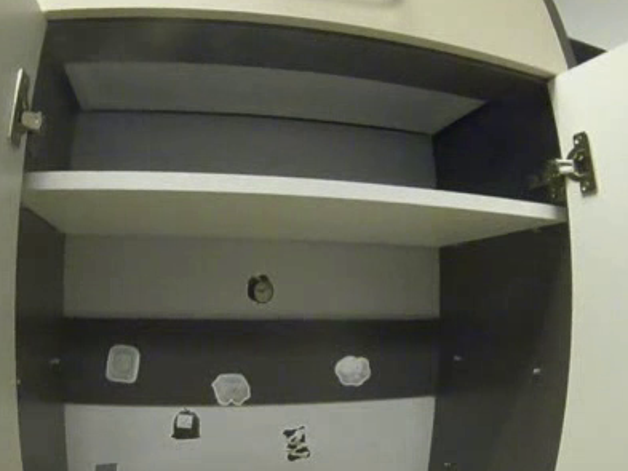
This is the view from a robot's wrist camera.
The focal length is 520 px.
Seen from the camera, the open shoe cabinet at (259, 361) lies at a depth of 24.9 in.
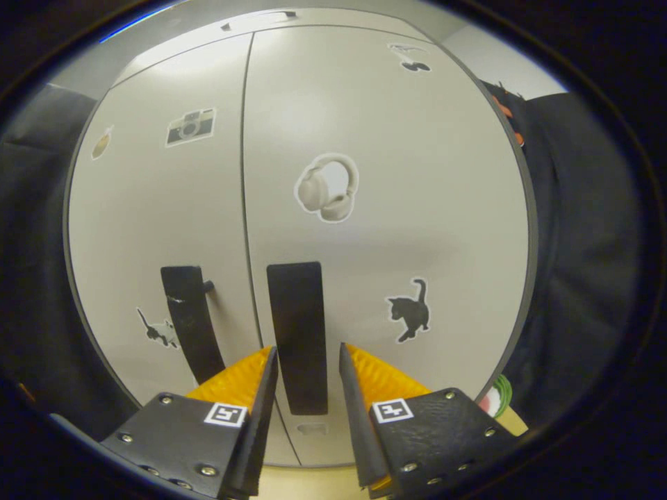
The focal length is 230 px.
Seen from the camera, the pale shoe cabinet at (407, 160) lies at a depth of 5.7 in.
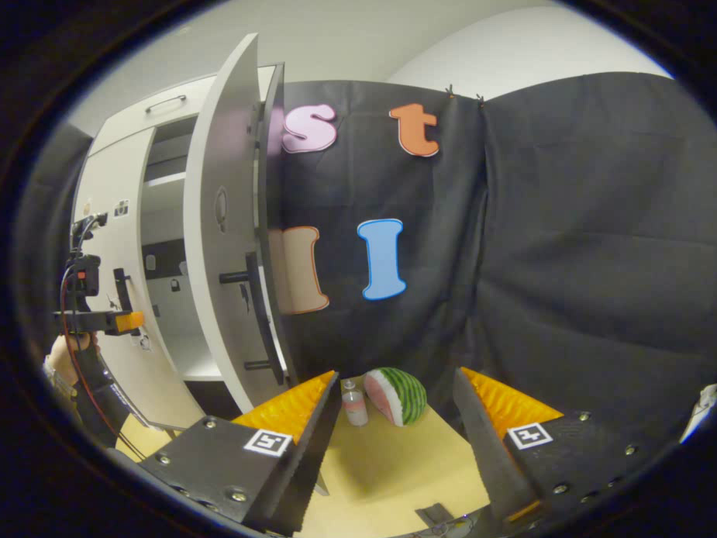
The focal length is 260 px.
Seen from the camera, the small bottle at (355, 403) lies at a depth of 23.6 in.
